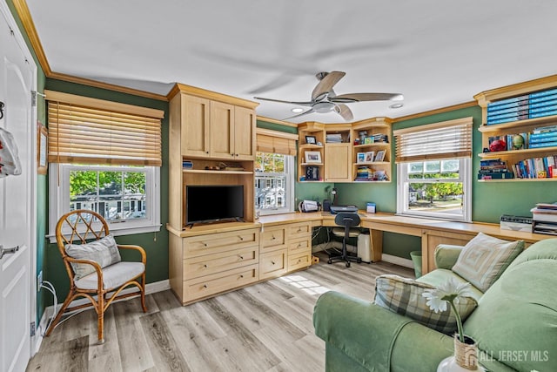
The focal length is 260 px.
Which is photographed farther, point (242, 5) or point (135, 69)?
point (135, 69)

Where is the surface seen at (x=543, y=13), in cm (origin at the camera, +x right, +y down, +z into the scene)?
(165, -107, 159)

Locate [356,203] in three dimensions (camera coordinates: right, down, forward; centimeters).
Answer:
(145, 32, 477)

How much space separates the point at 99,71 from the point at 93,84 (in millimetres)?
355

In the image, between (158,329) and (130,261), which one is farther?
(130,261)

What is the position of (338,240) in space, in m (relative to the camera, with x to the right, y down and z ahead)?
(1.15, 1.06, 4.93)

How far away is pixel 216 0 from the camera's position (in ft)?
4.90

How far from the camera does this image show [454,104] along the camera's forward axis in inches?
135

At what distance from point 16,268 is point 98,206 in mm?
1390

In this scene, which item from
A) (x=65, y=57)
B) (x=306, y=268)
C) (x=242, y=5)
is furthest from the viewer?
(x=306, y=268)

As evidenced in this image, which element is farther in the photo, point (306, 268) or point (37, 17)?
point (306, 268)

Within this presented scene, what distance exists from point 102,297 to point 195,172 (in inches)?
59.6

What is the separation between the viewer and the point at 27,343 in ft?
5.86

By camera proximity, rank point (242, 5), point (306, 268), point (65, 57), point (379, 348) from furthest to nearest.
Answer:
point (306, 268)
point (65, 57)
point (242, 5)
point (379, 348)

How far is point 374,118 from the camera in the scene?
4.11 meters

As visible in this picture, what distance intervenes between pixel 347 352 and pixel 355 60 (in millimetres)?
2135

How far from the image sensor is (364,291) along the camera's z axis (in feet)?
10.2

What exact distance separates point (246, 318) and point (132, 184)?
6.54 feet

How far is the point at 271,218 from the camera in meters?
3.85

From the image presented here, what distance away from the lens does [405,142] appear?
4066 mm

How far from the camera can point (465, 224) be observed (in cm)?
333

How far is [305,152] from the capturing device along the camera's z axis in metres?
4.53

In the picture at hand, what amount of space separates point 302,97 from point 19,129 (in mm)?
2534
